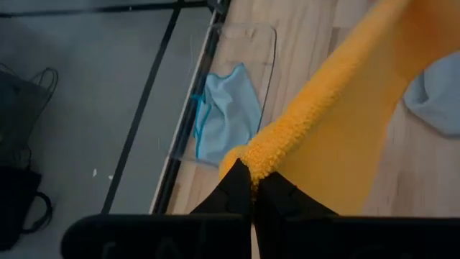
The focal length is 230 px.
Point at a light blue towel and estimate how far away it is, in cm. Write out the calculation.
Location: (228, 111)
Edge pixels: (195, 125), (259, 104)
Size in the image = sqrt((259 - 195)^2 + (125 - 104)^2) = 67 px
Physical size ≈ 13.4 cm
Depth = focal length * physical size / size in the image = 230 * 13.4 / 67 = 46.0 cm
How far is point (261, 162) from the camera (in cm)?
9.2
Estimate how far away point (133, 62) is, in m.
1.99
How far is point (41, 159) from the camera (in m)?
2.05
